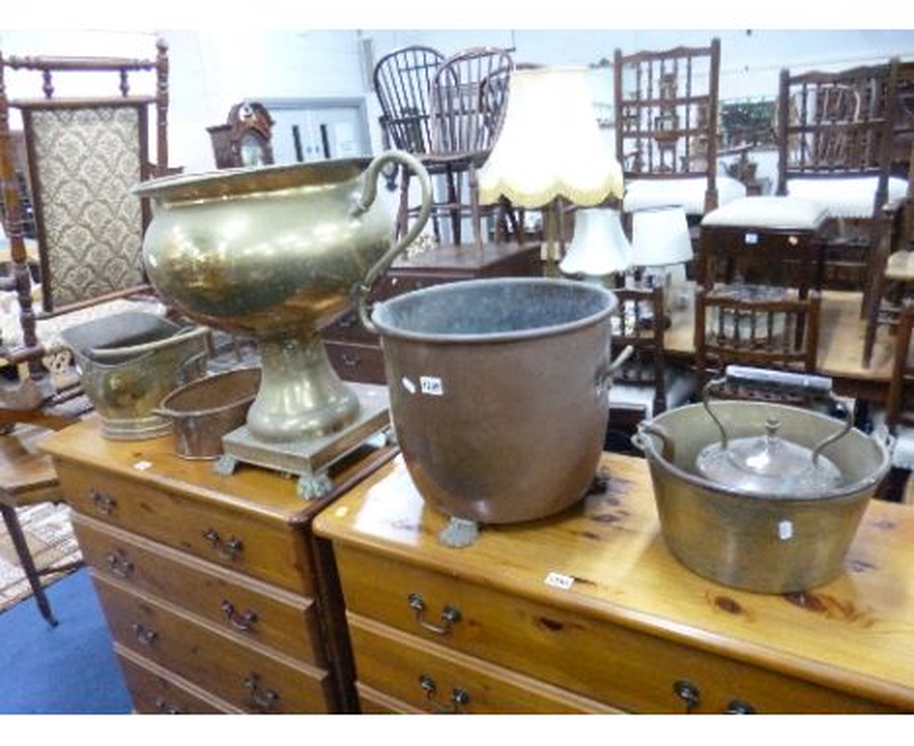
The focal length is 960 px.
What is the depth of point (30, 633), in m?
2.48
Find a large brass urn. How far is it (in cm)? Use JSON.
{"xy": [276, 272], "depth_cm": 134.7}
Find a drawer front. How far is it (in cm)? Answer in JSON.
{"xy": [573, 647], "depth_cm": 123.5}
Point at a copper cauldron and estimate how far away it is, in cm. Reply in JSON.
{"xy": [498, 393], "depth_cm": 120.0}
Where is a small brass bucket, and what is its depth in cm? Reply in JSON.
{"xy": [135, 368], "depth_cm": 167.8}
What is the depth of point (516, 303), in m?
1.43
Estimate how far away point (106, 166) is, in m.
2.20
